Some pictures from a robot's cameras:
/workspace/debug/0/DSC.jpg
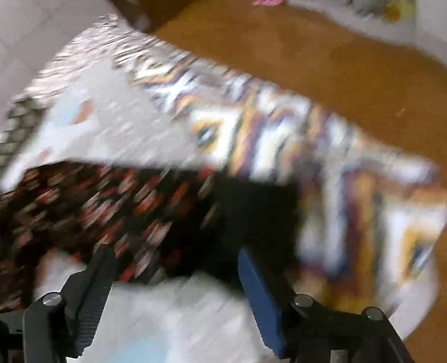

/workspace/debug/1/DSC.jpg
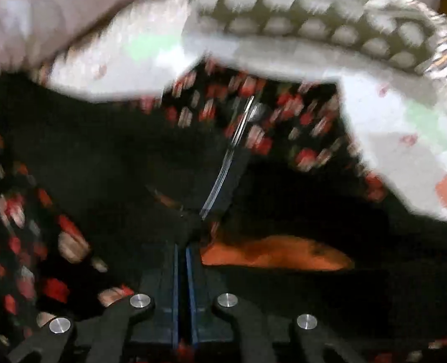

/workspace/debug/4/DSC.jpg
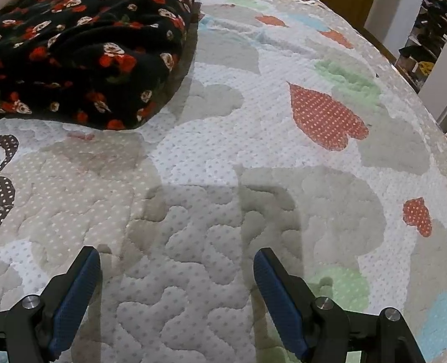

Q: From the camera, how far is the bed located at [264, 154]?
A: 19.0 cm
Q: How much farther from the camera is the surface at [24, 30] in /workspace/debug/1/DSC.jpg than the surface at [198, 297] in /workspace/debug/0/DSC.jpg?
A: 7.6 cm
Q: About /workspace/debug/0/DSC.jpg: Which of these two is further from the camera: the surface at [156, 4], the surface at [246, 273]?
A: the surface at [156, 4]
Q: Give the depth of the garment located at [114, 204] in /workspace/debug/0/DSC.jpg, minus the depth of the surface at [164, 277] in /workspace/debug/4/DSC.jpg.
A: 14.9 cm
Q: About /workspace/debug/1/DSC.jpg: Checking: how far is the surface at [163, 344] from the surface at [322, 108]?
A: 25.1 cm
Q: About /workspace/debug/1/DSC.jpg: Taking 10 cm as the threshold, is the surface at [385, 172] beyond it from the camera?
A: yes
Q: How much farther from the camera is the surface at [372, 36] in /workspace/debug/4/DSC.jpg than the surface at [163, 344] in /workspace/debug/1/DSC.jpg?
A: 229.5 cm
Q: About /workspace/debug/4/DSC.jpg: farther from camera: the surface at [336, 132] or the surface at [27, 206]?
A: the surface at [336, 132]
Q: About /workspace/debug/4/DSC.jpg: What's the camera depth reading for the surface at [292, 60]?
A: 30.1 cm
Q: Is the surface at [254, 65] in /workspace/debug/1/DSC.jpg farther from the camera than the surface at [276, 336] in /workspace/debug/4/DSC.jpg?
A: yes
